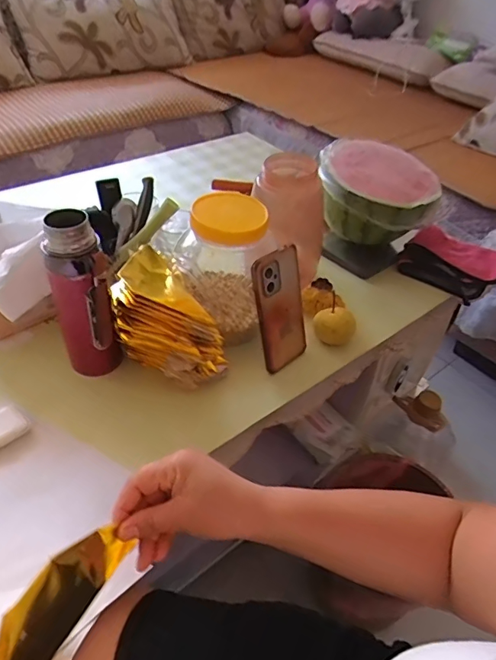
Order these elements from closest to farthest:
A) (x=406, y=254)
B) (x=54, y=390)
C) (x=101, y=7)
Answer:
(x=54, y=390)
(x=406, y=254)
(x=101, y=7)

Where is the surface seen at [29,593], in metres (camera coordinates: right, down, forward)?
(-0.144, 0.173, 0.307)

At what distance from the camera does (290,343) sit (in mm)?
641

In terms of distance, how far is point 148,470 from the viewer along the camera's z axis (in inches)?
15.31

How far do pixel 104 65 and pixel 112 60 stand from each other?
0.038m

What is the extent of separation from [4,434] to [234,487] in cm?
30.1

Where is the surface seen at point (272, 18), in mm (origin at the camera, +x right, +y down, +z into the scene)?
(110, -1384, 2073)

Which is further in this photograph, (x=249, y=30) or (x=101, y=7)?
(x=249, y=30)

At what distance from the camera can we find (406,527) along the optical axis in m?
0.408

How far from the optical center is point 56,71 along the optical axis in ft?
5.516

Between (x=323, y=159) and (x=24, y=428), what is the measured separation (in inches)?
23.87

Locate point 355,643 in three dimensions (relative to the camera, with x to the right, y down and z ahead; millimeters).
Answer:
(109, 319, 475)

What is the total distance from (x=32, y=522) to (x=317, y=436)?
560 millimetres

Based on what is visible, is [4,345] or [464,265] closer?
[4,345]

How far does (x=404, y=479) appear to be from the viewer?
0.799 meters

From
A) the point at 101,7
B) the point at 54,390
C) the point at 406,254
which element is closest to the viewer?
the point at 54,390

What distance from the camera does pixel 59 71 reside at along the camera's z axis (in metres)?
1.679

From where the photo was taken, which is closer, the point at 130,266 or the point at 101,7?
the point at 130,266

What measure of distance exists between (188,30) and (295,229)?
1.527 meters

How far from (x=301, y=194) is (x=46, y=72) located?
1.471m

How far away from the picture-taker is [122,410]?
2.003ft

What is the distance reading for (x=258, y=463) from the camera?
0.933 meters

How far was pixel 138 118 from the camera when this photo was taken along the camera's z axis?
1.552 m
